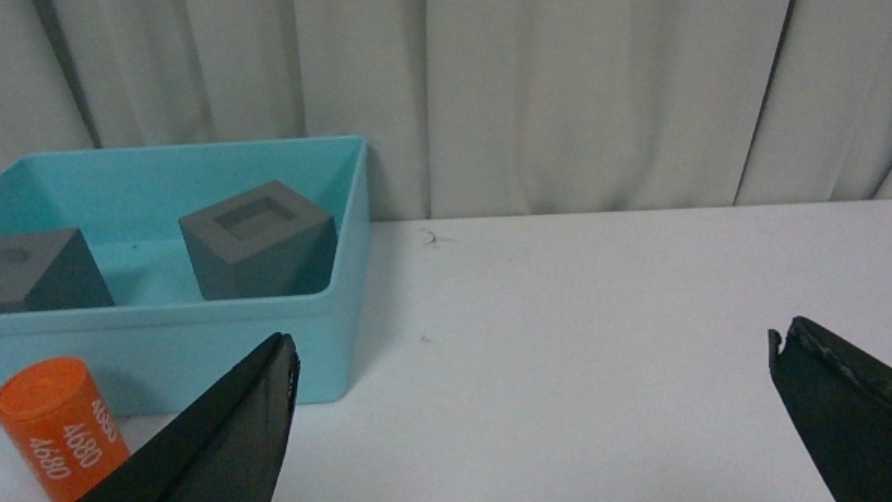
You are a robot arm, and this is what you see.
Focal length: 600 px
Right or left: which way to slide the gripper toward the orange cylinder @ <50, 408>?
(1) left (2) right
(1)
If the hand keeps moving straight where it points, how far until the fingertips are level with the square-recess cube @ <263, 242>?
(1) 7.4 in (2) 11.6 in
(2)
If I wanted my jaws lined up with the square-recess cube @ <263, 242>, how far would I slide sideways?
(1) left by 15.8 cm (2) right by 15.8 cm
(1)
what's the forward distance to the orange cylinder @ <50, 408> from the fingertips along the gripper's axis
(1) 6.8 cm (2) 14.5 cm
(2)
